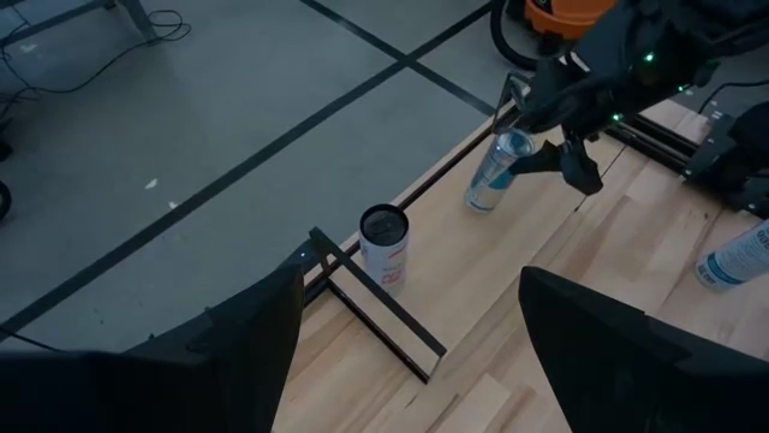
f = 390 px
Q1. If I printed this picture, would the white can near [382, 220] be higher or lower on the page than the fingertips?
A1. higher

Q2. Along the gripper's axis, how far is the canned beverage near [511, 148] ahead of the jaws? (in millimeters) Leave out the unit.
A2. 407

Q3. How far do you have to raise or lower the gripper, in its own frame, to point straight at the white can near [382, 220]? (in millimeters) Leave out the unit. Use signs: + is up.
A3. -94

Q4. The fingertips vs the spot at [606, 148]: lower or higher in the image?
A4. lower

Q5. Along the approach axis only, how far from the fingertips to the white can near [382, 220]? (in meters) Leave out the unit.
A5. 0.313

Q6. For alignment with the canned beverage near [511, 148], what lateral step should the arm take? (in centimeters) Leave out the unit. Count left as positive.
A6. -14.8

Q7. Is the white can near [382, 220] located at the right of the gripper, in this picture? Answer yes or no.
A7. no

